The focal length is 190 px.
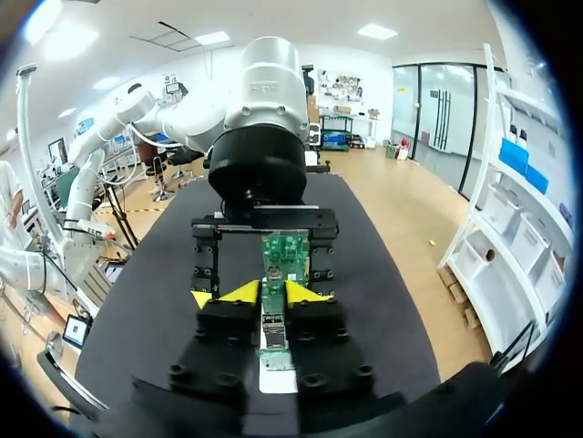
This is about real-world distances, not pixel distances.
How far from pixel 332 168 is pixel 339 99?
1.885m

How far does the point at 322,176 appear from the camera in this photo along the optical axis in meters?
0.786

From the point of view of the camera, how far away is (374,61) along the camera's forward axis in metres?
2.857

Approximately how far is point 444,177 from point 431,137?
86.0 centimetres

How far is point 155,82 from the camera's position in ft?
9.657

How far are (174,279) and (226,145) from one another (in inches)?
14.96

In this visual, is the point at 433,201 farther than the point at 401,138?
No

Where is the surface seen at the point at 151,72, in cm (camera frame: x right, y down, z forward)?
(-296.2, -324.8, 278.6)

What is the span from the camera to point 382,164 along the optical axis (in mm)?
2966

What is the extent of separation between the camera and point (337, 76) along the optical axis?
3.135 metres

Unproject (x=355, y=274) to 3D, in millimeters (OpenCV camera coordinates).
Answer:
(158, 127, 366)

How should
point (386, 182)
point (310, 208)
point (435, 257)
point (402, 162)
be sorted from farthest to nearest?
1. point (402, 162)
2. point (386, 182)
3. point (435, 257)
4. point (310, 208)

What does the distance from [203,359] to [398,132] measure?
16.117 ft

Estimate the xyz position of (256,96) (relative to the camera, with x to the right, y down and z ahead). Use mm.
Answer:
(-24, -117, 167)

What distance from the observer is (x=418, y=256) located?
1.250m

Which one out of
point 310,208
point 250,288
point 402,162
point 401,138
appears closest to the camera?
point 250,288

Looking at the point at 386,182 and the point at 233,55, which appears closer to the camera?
the point at 386,182

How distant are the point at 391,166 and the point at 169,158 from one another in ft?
11.281

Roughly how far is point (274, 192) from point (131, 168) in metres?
5.435

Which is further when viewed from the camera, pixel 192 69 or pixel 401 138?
pixel 401 138

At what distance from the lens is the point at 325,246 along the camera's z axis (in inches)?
6.55

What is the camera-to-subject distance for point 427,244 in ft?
4.427

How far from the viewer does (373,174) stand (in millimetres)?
2587
